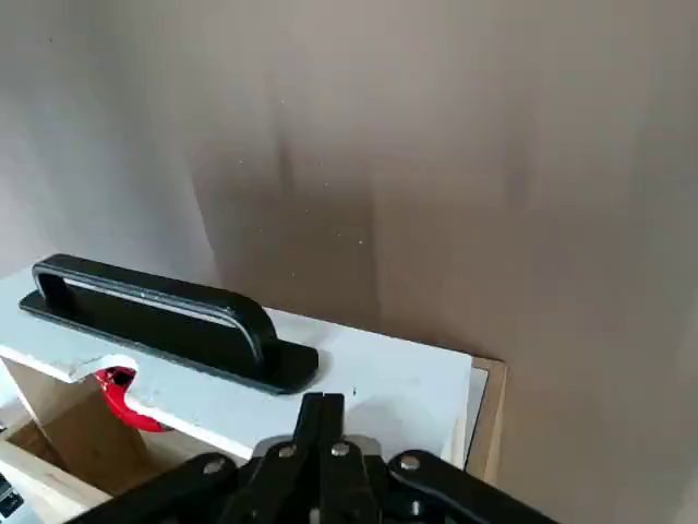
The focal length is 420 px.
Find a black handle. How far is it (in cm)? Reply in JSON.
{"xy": [153, 317], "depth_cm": 22.1}
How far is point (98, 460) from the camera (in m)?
0.37
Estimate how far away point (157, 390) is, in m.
0.18
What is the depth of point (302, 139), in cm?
30.8
